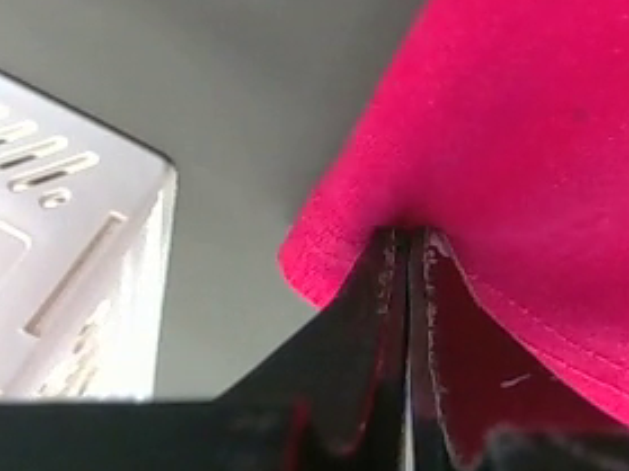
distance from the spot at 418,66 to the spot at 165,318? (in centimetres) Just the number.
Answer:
13.0
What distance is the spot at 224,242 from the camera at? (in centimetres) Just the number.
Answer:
18.5
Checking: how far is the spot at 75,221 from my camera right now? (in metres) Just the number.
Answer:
0.159
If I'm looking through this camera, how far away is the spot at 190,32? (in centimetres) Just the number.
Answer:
13.6
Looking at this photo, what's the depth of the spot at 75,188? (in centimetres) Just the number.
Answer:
16.2
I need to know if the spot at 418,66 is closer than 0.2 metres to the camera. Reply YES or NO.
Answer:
YES
